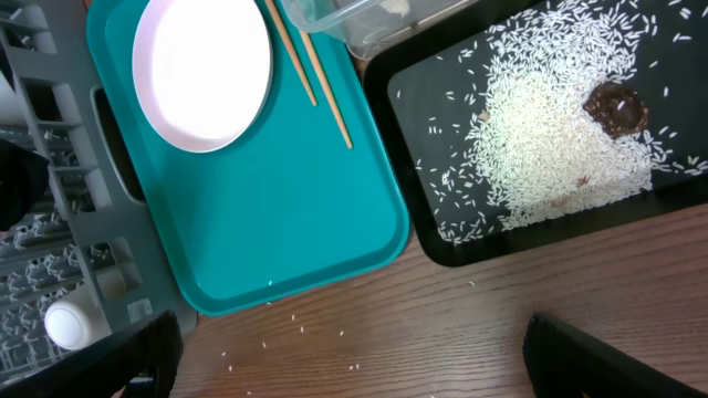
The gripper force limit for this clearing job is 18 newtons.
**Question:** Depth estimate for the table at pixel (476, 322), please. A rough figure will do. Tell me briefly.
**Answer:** It's 330 millimetres away.

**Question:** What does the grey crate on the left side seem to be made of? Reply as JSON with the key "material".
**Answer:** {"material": "plastic"}

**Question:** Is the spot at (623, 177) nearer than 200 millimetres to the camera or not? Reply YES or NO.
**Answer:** NO.

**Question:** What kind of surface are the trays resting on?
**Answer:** They are resting on a brown surface with a wood-grain pattern.

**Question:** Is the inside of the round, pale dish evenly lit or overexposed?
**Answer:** Overexposed, almost pure white

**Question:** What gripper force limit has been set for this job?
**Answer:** 18 newtons

